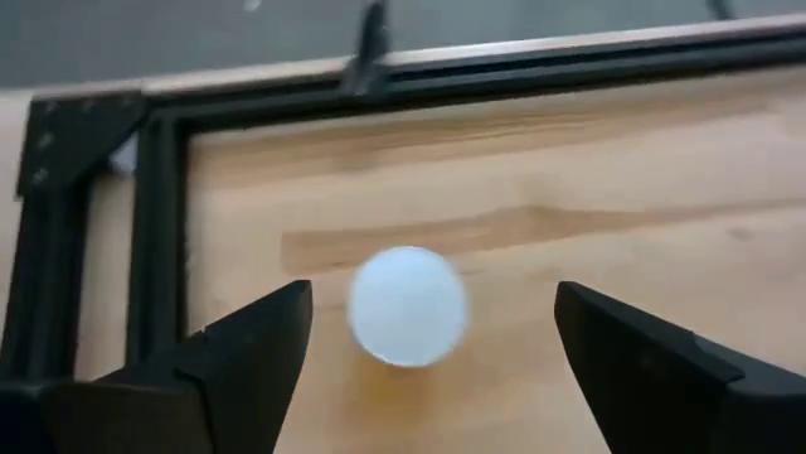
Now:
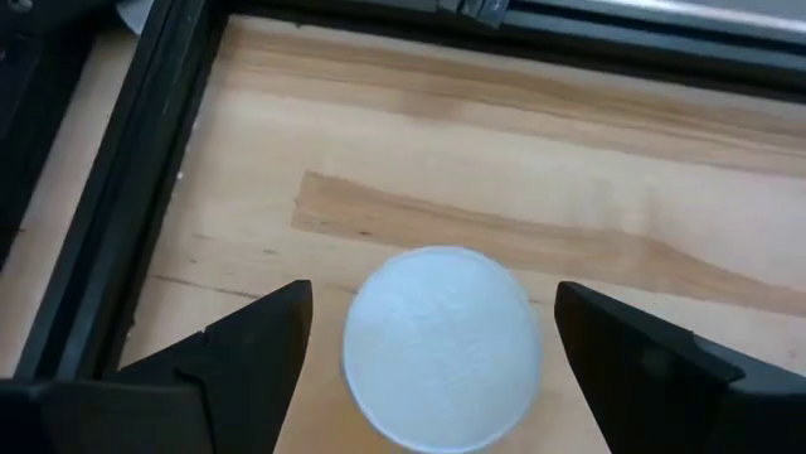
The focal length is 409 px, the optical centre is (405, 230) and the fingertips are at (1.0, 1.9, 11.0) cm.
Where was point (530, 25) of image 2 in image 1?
[410, 88]
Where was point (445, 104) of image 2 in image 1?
[366, 157]
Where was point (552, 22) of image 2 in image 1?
[425, 81]
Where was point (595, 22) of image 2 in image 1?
[455, 74]
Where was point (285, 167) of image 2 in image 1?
[266, 235]
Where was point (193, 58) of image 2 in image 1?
[175, 176]
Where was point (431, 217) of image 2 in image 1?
[381, 238]
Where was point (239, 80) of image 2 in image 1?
[212, 183]
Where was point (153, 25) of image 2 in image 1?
[142, 159]
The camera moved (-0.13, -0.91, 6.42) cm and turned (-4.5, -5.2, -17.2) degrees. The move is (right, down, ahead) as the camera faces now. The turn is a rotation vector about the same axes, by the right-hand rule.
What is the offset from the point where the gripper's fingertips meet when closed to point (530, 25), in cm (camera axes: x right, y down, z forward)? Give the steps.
Same point in image 1: (410, 88)
Lens distortion: small
Corrected for the turn = (410, 88) rotated by (4.5, 5.2, 17.2) degrees = (496, 64)
Disparity in y = 64 - 25 = 39 px
Pixels from centre = 64 - 230 = -166 px
Depth = (focal length · move down - pixels from centre · move ahead) / disparity = (409 · (-0.91) - (-166) · 6.42) / 39 = (-372.19 - (-1065.72)) / 39 = 693.53 / 39 = 17.8 cm
Right of the camera = (x - centre x) · depth / focal length = (530 - 405) · 17.8 / 409 = 5.4 cm
Down from the camera = (y - centre y) · depth / focal length = (25 - 230) · 17.8 / 409 = -8.9 cm
From the fingertips = (right, down, depth) - fingertips = (5.4, -8.9, 17.8) - (1.0, 1.9, 11.0) = (4.4, -10.8, 6.8) cm
Between the fingers? no
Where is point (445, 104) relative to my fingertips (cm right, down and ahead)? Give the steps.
Same point in image 1: (366, 157)
Lens distortion: small, but the parallax is too slight for a reliable depth
Estimated depth ≈ 18.5 cm
Right of the camera = (x - centre x) · depth / focal length = (445 - 405) · 18.5 / 409 = 1.8 cm
Down from the camera = (y - centre y) · depth / focal length = (104 - 230) · 18.5 / 409 = -5.7 cm
From the fingertips = (right, down, depth) - fingertips = (1.8, -5.7, 18.5) - (1.0, 1.9, 11.0) = (0.8, -7.6, 7.5) cm
Between the fingers? no
